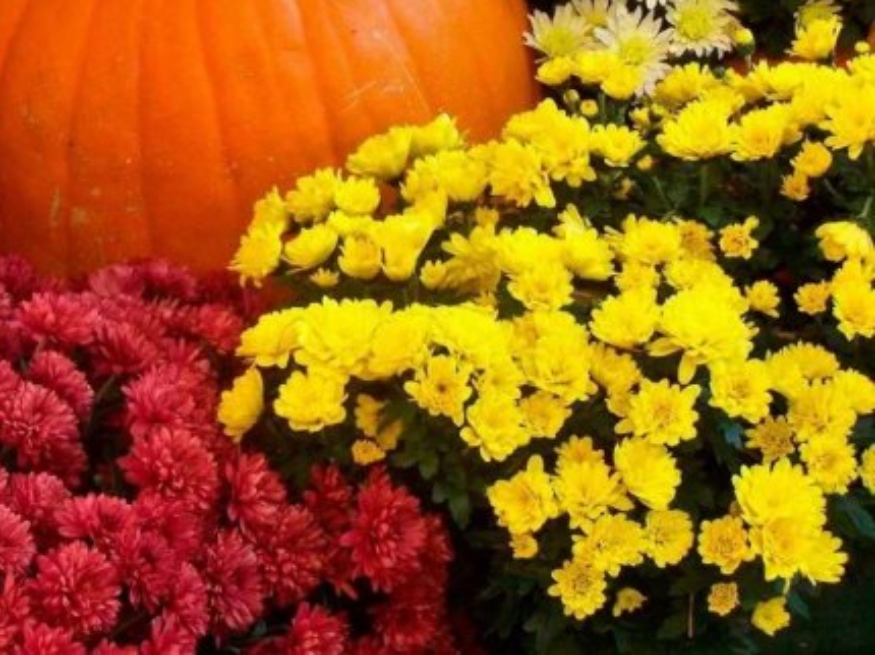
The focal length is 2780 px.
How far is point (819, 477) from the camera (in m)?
1.191
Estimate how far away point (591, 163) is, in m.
1.342
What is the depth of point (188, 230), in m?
1.484
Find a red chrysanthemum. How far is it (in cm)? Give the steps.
Position in the image: (76, 588)
Endpoints: (47, 554), (108, 629)
Size in pixels = sqrt((108 - 47)^2 + (629 - 554)^2) = 97 px
Real size: about 4.0 cm
Distance = focal length * real size / size in pixels = 2780 * 4.0 / 97 = 114.6 cm
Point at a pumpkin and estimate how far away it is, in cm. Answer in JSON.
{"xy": [188, 31], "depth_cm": 148.3}
